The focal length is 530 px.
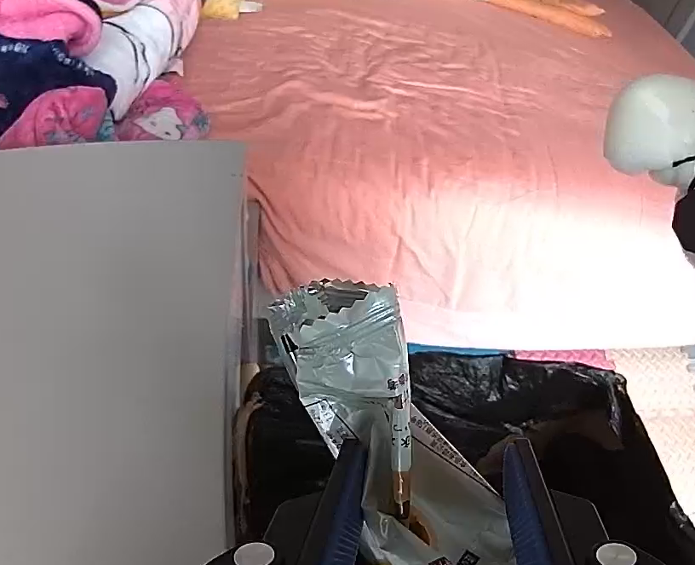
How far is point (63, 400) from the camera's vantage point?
0.249m

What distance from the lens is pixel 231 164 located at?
37.1 centimetres

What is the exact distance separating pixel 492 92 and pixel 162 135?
0.707m

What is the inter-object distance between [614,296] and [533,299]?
7.45 inches

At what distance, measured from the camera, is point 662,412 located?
113.8cm

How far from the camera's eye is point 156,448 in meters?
0.243

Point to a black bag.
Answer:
(520, 386)

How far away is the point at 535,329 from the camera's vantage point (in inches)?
42.78

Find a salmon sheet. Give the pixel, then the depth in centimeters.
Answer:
(435, 137), 90.8 centimeters

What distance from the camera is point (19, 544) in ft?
0.652

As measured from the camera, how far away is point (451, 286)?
96.8cm

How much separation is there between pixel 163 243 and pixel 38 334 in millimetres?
98

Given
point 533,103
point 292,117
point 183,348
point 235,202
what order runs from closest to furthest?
point 183,348, point 235,202, point 292,117, point 533,103

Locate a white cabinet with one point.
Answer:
(10, 351)

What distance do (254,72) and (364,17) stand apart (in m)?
0.394

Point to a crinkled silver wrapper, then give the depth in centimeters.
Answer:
(342, 351), 13.6 centimeters

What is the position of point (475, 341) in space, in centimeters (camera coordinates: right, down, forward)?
(27.6, 12.6, 110.9)

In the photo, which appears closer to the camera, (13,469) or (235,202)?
(13,469)

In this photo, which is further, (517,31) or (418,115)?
(517,31)

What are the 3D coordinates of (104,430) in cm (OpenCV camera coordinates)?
(-12.8, 7.1, 24.4)

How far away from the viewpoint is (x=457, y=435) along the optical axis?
44.7cm
